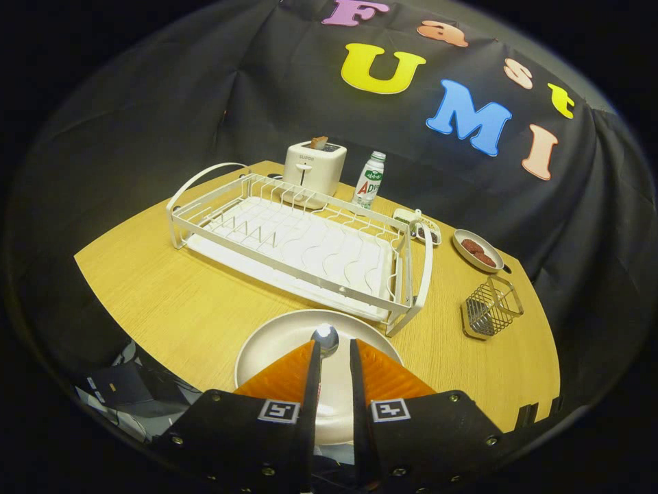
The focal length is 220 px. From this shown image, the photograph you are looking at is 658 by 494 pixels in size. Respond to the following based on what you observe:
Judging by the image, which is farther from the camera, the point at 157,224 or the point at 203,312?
the point at 157,224

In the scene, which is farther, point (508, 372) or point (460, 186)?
point (460, 186)

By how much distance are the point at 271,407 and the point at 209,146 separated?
3.325 ft

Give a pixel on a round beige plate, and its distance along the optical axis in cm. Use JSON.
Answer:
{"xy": [269, 350], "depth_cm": 22.5}

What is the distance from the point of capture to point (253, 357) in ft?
0.685

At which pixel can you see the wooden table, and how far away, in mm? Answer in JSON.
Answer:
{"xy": [168, 295], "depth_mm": 259}

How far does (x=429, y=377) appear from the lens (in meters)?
0.232

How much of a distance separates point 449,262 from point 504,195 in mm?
541

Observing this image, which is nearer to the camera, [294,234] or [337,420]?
[337,420]

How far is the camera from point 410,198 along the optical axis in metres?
0.852

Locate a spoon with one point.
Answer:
(325, 336)

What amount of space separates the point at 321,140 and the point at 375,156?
0.170m

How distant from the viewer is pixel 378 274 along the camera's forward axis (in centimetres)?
39.8

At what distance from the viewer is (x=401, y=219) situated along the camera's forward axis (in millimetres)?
620

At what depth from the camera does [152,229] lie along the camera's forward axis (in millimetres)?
375

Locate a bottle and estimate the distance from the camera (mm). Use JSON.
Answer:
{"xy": [370, 179], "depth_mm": 533}

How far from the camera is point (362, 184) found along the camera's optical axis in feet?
1.813

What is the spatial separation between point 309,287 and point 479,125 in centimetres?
90.8

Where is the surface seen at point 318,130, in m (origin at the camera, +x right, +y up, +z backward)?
(-0.048, 0.542, -0.796)

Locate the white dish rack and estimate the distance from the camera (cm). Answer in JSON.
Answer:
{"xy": [299, 239], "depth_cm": 43.0}

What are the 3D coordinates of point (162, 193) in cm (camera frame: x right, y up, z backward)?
(-63.0, 23.6, -65.4)

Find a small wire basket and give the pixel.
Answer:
(491,309)

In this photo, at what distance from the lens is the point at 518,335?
0.326 meters
